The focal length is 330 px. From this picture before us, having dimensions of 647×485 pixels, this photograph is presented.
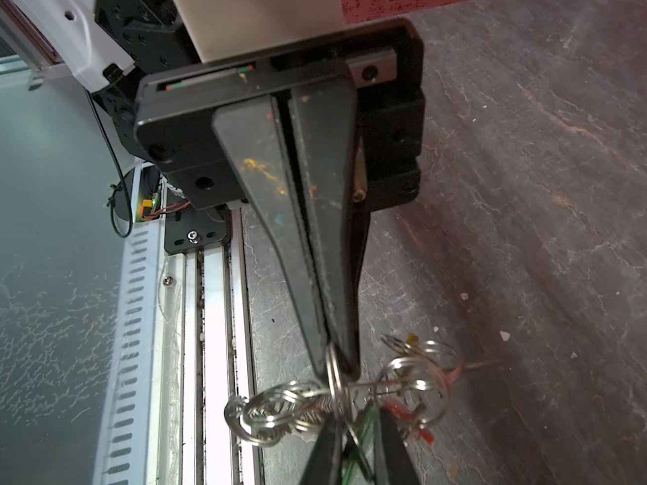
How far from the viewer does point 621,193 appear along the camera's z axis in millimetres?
343

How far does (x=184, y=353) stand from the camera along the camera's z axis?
332 mm

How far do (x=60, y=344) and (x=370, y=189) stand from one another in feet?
1.199

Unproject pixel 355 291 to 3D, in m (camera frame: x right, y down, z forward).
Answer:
(0.011, 0.015, 0.111)

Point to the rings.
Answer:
(276, 410)

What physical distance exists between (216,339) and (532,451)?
292 mm

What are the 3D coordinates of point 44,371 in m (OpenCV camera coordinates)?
(-0.264, 0.115, 0.341)

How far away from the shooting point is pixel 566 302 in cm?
30.0

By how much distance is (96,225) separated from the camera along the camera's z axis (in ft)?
1.371

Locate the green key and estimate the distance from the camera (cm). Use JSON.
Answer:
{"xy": [368, 422], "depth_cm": 8.9}

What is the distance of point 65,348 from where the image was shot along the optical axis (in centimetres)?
34.9

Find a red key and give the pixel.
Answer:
[399,410]

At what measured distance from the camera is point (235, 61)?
118 millimetres

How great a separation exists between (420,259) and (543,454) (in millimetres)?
185

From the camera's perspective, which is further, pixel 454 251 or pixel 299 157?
pixel 454 251

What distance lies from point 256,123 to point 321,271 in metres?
0.049

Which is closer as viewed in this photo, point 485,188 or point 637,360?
point 637,360

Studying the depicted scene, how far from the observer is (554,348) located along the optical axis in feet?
0.931

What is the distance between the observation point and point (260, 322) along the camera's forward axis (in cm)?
33.6

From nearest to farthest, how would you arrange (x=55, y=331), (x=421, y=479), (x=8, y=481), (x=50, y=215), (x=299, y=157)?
(x=299, y=157), (x=421, y=479), (x=8, y=481), (x=55, y=331), (x=50, y=215)
